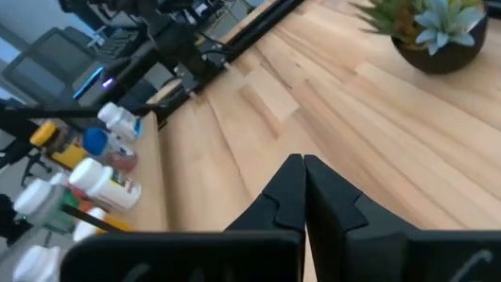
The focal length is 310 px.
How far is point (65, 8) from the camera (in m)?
0.418
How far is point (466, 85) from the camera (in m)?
0.350
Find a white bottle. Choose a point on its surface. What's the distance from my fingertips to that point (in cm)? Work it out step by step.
Where the fingertips would meet: pixel (306, 167), depth ~ 10.9 cm
White bottle: pixel (105, 184), depth ~ 45.4 cm
Ahead = object depth - fingertip depth = 45.4 - 10.9 = 34.5 cm
Right of the fingertips ~ -26.3 cm
Down from the fingertips ~ 8.3 cm
Total distance = sqrt(ahead**2 + right**2 + down**2) = sqrt(34.5**2 + (-26.3)**2 + 8.3**2) = 44.2 cm
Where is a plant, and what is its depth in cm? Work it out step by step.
Pixel: (447, 21)
Opposite edges: (415, 16), (472, 37)
Apparent size = sqrt((472 - 415)**2 + (37 - 16)**2) = 61 px
True size ~ 5.8 cm
Distance = focal length * true size / apparent size = 310 * 5.8 / 61 = 29.5 cm
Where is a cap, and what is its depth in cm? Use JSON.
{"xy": [38, 190], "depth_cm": 44.6}
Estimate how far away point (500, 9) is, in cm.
37.4
